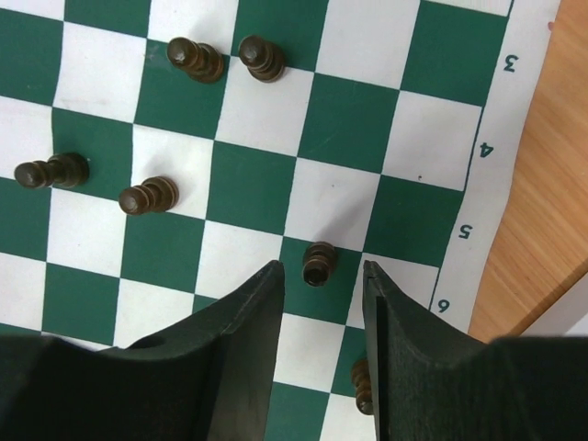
**Question:** Which one is closer to the lens, the board at pixel (351, 155) or the dark brown pawn at pixel (194, 57), in this image?
**Answer:** the dark brown pawn

**Question:** I want to know how far the board at pixel (351, 155) is from the dark brown pawn at pixel (194, 57). Measure in inches. No need to be exact.
**Answer:** 3 inches

